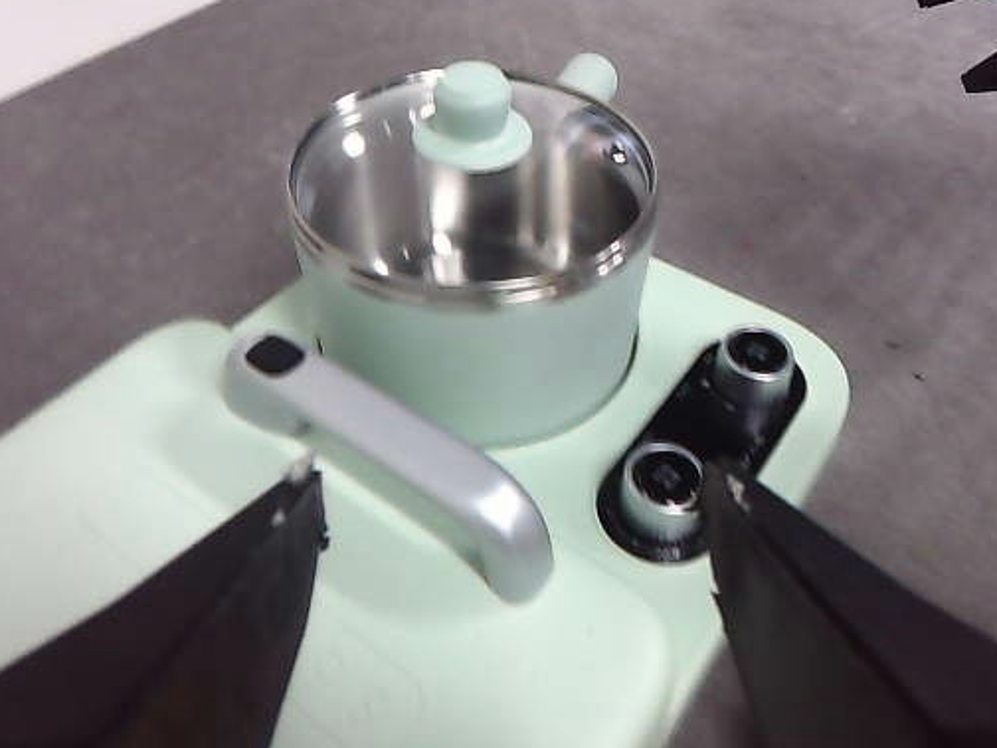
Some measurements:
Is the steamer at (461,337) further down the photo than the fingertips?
No
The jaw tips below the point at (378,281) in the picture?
Yes
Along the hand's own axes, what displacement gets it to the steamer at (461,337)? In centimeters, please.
Left 2.1 cm, down 6.9 cm and forward 20.3 cm
